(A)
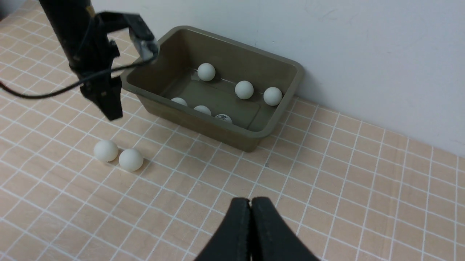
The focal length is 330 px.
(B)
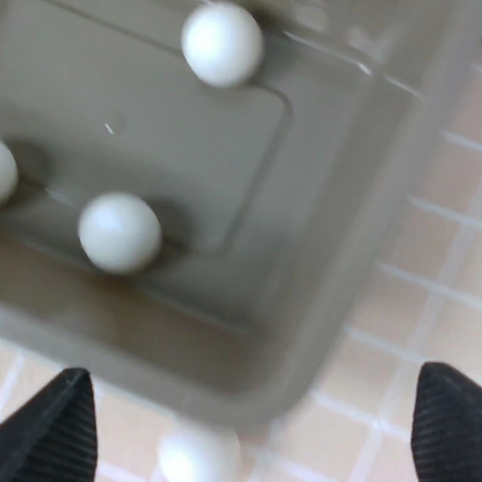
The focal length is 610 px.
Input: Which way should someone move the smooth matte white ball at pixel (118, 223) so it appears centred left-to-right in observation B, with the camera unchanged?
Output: right
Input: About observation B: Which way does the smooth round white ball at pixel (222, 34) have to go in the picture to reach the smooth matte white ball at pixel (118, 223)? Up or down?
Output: down
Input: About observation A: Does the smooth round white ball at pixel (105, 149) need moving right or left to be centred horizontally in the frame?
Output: right
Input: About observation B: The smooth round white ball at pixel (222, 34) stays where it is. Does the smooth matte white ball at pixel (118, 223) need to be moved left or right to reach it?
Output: right
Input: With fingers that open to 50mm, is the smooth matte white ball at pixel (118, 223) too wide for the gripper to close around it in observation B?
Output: no
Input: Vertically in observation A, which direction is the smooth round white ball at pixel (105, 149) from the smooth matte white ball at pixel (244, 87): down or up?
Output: down
